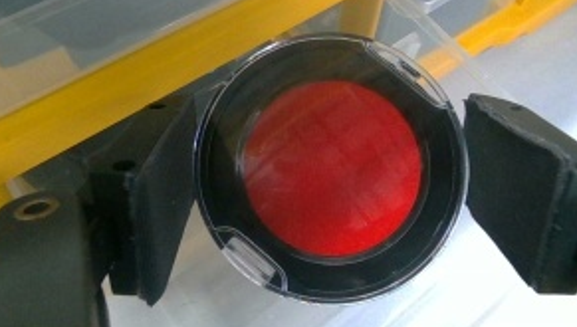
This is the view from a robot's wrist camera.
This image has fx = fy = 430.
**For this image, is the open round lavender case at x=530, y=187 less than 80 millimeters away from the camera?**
Open round lavender case not visible.

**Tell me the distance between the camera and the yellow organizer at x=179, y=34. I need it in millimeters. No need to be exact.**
106

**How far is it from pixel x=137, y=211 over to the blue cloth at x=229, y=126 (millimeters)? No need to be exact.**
Blue cloth not visible.

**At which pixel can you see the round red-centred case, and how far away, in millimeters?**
x=332, y=169, 89 millimeters

